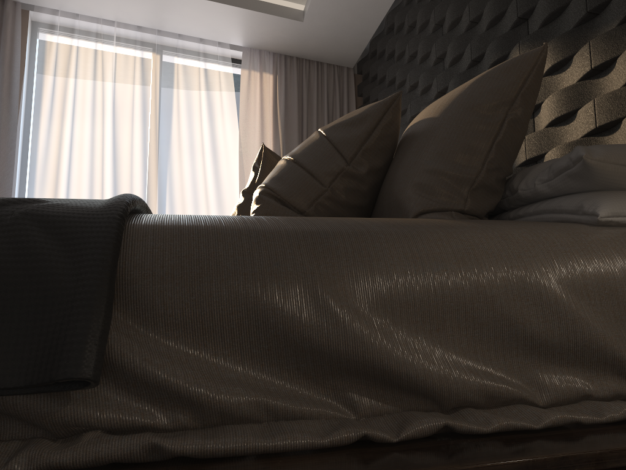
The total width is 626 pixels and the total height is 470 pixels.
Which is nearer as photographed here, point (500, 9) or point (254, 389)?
point (254, 389)

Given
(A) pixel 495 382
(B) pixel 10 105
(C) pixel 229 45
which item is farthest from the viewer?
(C) pixel 229 45

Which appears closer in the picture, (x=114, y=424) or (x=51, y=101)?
(x=114, y=424)

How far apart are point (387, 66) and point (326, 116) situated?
81 cm

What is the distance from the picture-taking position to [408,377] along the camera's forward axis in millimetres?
739

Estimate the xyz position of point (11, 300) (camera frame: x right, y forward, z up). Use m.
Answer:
(-0.35, 0.67, -0.08)

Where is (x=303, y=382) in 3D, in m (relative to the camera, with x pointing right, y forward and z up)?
(-0.01, 0.75, -0.20)

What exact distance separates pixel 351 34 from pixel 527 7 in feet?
7.23

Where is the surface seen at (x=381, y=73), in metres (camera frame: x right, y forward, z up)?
(0.50, 3.89, 1.17)

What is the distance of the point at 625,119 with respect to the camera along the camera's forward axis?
5.05 feet

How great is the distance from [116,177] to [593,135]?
10.5 ft

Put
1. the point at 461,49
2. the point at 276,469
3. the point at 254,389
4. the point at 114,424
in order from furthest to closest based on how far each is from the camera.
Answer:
the point at 461,49
the point at 254,389
the point at 114,424
the point at 276,469

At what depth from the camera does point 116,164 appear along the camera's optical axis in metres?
3.92

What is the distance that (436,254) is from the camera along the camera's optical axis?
0.83 metres

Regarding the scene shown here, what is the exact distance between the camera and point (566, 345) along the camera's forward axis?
804 millimetres

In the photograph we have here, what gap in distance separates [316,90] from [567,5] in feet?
9.34

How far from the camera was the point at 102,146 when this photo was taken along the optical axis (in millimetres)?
3912

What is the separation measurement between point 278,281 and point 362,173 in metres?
0.77

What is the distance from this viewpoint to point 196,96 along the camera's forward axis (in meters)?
4.18

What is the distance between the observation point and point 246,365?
0.74 m

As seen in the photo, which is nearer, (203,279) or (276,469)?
(276,469)

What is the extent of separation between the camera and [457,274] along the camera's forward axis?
31.9 inches

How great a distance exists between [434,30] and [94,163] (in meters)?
2.42
